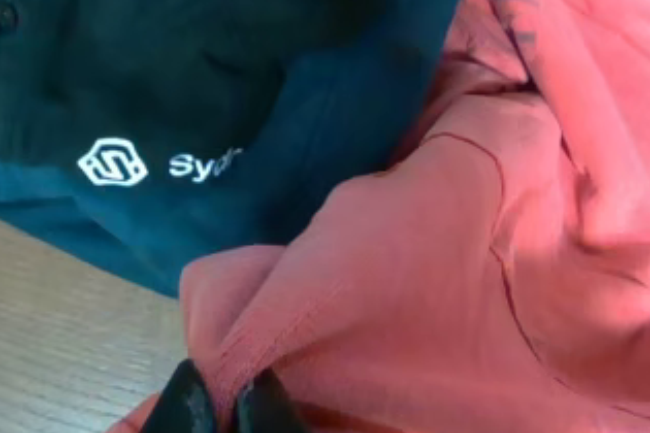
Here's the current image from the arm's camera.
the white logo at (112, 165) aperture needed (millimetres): 20
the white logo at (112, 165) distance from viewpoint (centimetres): 23.4
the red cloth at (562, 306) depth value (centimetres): 26.5
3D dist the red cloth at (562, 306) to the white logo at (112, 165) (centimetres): 18.5
